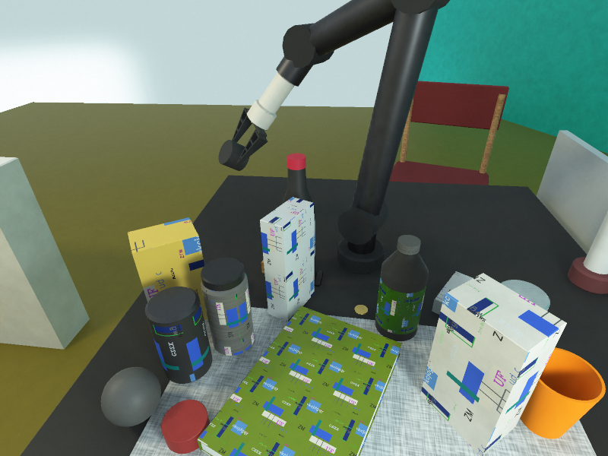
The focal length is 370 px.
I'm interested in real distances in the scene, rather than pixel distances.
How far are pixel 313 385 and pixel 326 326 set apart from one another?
10.3cm

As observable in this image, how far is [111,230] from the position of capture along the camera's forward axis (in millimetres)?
2261

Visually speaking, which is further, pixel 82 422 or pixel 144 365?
pixel 144 365

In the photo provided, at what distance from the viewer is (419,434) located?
443 mm

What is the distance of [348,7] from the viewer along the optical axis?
553 millimetres

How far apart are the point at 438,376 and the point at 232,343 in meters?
0.274

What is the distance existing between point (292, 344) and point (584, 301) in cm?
50.5

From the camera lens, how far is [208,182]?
282.8cm

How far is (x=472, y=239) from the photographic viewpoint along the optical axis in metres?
0.799

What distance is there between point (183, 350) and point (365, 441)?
24.6cm

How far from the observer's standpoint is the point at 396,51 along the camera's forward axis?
0.501 m

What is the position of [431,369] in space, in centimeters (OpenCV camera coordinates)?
(15.4, 17.2, 45.1)

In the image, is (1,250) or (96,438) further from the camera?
(1,250)

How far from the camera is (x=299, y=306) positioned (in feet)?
2.022

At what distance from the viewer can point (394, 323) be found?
545 millimetres

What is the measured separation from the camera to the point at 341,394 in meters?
0.463

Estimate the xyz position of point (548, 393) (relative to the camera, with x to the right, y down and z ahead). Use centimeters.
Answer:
(26.1, 17.7, 39.7)

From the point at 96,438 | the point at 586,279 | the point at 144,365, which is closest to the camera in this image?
the point at 96,438

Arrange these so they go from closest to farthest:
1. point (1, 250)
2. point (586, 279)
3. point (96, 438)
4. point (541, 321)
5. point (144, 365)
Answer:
point (541, 321) < point (96, 438) < point (144, 365) < point (586, 279) < point (1, 250)

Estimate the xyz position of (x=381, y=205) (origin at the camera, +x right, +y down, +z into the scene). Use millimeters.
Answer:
(135, -39, 650)

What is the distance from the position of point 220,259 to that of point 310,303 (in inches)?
7.80

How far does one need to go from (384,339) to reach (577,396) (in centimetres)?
22.9

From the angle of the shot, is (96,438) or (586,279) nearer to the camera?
(96,438)
